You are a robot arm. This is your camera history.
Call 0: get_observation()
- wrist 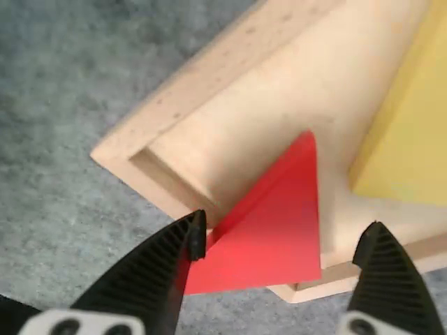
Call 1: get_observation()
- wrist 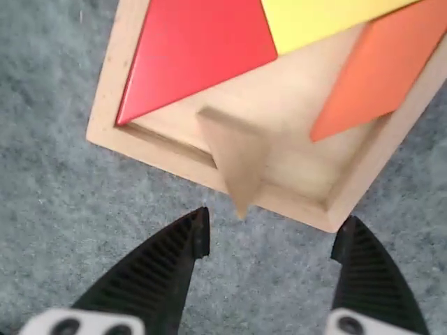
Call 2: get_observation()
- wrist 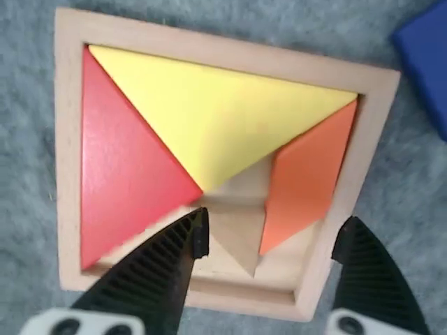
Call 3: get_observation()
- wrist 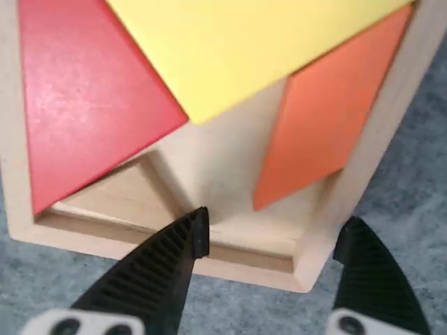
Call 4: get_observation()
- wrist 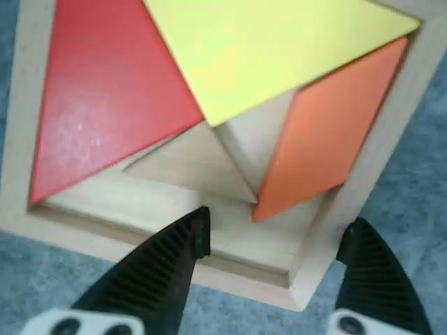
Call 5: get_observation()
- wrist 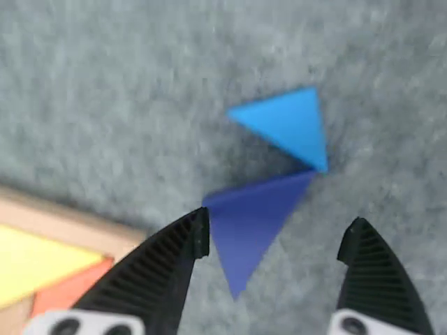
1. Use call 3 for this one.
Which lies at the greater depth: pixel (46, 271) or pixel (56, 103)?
pixel (46, 271)
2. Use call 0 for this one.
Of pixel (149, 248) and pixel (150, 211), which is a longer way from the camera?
pixel (150, 211)
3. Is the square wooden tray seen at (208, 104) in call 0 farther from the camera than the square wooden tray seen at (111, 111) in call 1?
no
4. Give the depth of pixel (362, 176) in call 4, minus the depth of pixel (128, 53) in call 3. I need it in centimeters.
2.4 cm
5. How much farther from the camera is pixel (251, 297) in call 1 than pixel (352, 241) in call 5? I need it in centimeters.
6.8 cm
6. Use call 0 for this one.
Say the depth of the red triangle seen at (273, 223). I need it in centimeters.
about 11.6 cm
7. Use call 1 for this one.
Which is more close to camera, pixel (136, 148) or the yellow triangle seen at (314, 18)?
the yellow triangle seen at (314, 18)
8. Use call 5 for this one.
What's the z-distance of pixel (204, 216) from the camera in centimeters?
about 12.1 cm
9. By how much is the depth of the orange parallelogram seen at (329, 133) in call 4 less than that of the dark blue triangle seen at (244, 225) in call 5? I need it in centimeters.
2.0 cm
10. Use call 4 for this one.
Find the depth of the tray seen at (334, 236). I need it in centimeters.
about 12.6 cm
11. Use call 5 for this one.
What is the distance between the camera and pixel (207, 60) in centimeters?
about 12.4 cm
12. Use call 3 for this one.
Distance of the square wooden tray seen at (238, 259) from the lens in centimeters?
about 13.2 cm
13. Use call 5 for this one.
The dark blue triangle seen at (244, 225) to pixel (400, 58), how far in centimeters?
about 9.2 cm
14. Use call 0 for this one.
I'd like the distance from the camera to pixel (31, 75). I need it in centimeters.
about 9.7 cm
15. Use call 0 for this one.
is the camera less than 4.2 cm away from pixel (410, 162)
no
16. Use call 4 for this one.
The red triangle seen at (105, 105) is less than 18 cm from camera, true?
yes
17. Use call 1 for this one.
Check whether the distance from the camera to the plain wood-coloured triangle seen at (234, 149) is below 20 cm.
yes
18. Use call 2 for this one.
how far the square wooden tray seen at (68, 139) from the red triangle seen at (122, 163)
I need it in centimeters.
about 2.3 cm
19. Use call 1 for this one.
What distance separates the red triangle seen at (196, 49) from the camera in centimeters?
about 12.0 cm
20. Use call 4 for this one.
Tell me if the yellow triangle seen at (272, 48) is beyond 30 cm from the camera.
no
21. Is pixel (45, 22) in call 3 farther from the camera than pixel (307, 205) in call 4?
no
